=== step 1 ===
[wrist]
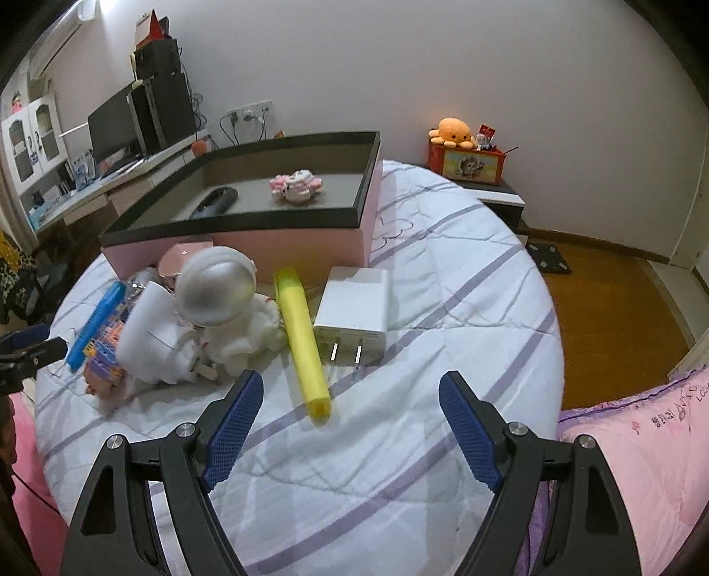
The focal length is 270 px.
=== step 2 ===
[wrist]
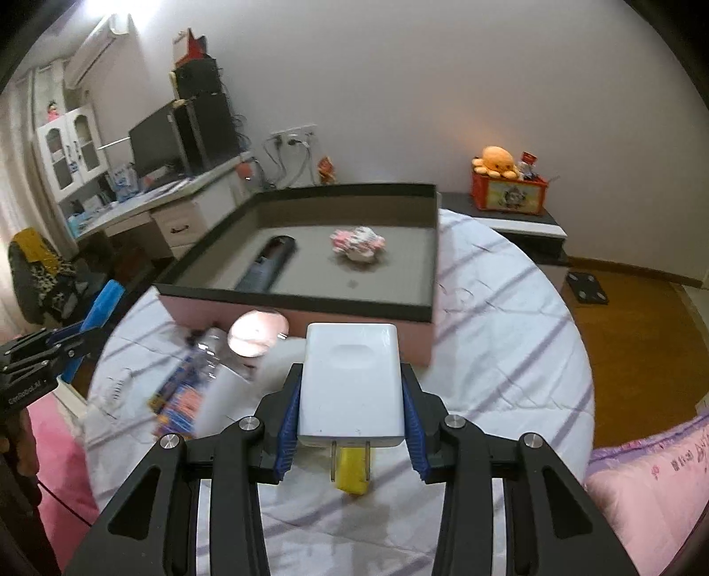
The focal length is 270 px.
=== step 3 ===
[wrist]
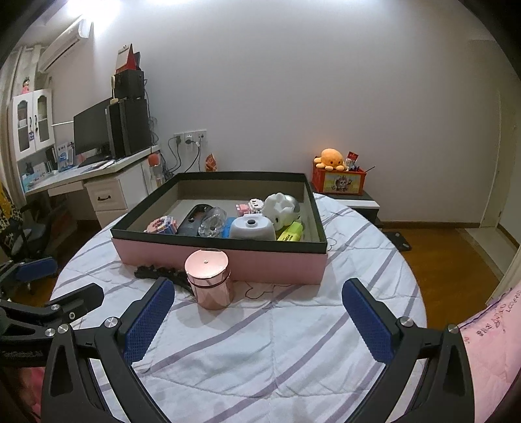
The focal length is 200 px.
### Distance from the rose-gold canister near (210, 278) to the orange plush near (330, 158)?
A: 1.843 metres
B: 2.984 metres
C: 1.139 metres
C

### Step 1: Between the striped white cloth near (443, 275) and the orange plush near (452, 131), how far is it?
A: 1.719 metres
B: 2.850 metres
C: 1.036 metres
C

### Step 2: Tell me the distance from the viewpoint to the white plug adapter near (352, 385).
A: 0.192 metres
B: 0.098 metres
B

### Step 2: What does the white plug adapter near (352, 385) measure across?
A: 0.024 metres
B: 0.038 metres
B

